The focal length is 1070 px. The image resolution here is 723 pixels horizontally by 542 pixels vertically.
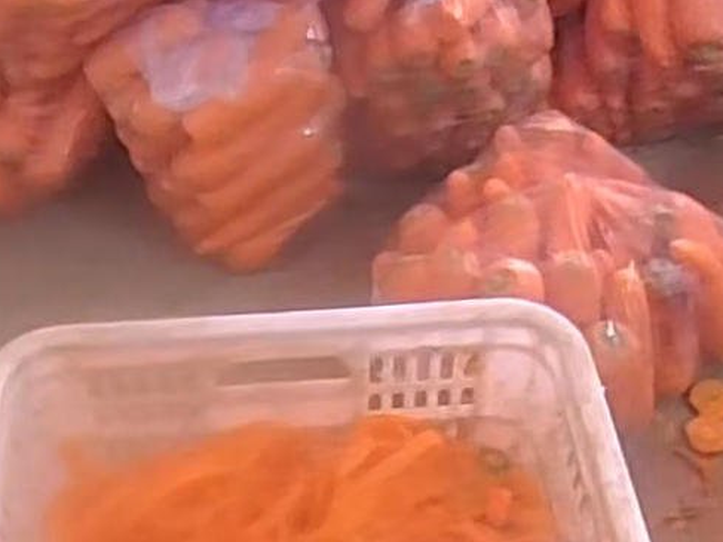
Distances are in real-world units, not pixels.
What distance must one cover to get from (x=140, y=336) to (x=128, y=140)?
0.43m

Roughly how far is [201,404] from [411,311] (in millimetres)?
172

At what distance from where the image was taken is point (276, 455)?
801 mm

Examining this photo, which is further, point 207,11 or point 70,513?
point 207,11

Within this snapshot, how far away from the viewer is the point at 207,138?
3.500ft

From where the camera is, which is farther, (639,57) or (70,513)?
(639,57)

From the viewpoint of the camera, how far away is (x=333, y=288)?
4.140 feet

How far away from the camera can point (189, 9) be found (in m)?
1.12

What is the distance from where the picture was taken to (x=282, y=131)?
109.5 centimetres

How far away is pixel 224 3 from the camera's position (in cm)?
111.6

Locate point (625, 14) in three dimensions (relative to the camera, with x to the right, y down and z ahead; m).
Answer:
(0.310, -0.303, 1.297)

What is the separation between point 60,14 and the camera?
103.8 cm

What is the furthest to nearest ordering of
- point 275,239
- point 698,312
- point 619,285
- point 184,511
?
point 275,239, point 698,312, point 619,285, point 184,511

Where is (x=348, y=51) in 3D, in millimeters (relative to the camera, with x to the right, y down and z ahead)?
(-15, -241, 1172)

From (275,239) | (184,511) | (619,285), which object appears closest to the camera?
(184,511)

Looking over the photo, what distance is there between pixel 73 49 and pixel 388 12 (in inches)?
13.29

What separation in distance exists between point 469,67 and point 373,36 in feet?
0.36

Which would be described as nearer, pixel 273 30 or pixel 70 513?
pixel 70 513

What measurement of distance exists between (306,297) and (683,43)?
523 mm

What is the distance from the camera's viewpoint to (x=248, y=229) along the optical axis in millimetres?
1149

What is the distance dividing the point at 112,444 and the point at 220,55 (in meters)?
0.44

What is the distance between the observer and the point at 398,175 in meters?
1.23

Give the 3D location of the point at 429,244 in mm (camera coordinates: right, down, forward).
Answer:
(63, -25, 1014)
